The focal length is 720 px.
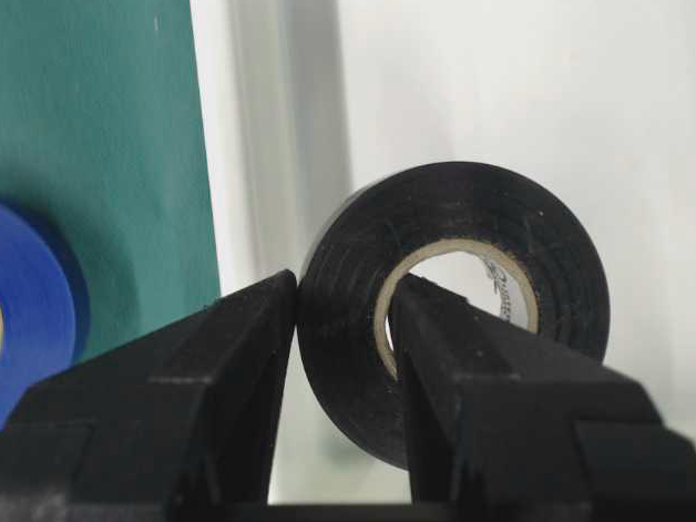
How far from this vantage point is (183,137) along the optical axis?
0.213m

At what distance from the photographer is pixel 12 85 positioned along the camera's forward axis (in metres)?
0.205

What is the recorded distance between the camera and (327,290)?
0.507 feet

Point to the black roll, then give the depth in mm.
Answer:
(499, 222), 157 mm

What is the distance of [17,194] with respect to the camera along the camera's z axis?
0.207 metres

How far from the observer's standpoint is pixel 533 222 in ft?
0.519

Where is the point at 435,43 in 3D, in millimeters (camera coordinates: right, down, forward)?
(27, -66, 221)

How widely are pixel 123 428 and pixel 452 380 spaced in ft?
0.138

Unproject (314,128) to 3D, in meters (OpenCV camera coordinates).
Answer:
(-0.010, -0.040, 0.218)

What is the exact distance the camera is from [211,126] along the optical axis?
0.565 ft

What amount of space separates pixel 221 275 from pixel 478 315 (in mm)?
78

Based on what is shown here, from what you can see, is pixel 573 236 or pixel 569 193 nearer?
pixel 573 236

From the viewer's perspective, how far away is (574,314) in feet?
0.525

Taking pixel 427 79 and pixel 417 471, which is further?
pixel 427 79

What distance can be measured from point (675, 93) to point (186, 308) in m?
0.170

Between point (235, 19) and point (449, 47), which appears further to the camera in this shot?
point (449, 47)

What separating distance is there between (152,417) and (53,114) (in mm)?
152

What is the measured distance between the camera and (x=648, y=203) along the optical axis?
23.6 centimetres
